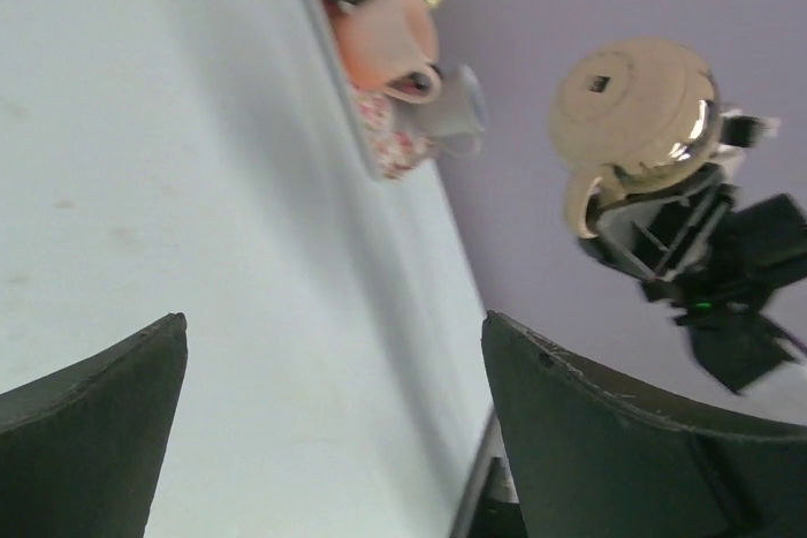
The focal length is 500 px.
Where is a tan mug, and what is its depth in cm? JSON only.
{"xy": [386, 36], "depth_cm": 52.0}
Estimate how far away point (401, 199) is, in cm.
61.9
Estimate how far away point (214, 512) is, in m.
0.296
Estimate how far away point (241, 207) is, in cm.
37.1
